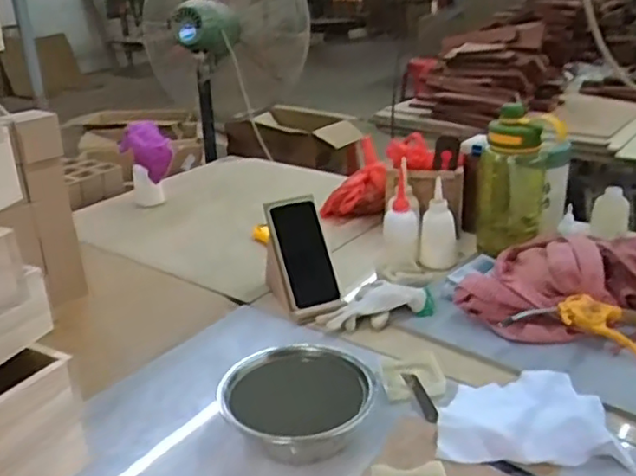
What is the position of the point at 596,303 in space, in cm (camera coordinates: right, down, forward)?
(38.4, 9.0, 90.4)

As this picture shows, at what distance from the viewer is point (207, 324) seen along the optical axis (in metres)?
1.03

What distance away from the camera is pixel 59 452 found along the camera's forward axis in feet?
1.95

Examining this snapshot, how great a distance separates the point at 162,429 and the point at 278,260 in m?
0.34

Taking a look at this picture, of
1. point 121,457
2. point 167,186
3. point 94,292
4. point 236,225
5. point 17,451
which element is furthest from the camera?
point 167,186

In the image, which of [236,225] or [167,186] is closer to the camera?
[236,225]

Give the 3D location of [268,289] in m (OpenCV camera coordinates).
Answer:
(-0.082, 0.085, 1.080)

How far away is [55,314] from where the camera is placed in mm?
1042

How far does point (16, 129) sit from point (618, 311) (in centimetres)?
89.5

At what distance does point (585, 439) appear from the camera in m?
0.71

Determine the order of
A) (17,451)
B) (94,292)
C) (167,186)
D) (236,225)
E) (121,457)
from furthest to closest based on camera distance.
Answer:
(167,186) > (236,225) > (94,292) > (121,457) > (17,451)

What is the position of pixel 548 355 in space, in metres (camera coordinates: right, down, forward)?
(0.309, 0.158, 0.882)

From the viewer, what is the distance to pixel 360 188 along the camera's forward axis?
4.551ft

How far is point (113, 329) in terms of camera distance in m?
1.02

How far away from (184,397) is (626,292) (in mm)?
636

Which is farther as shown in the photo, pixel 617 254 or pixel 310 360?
pixel 617 254

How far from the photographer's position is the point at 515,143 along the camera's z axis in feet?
3.39

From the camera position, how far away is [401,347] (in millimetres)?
922

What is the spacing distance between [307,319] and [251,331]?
3.43 inches

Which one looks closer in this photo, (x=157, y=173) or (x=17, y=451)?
(x=17, y=451)

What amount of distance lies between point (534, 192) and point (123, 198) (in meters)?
0.95

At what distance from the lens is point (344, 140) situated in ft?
9.29

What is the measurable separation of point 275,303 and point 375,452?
0.37 metres
